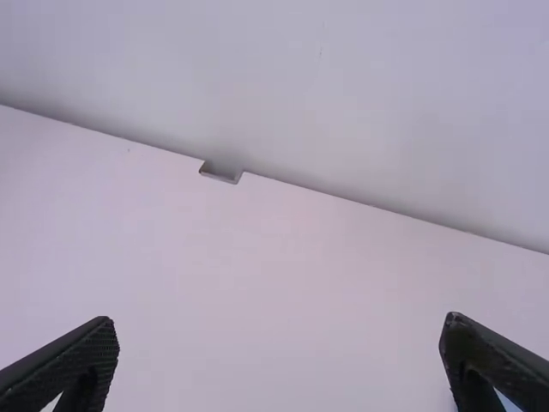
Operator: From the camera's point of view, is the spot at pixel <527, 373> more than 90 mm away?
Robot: no
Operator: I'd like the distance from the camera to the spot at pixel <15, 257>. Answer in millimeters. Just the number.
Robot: 406
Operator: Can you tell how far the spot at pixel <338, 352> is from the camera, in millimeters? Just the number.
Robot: 370
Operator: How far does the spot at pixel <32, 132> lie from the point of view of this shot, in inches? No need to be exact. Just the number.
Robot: 21
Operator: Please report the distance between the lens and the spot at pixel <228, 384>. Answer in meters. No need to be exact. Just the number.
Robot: 0.34
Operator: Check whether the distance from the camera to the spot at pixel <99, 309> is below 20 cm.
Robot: no
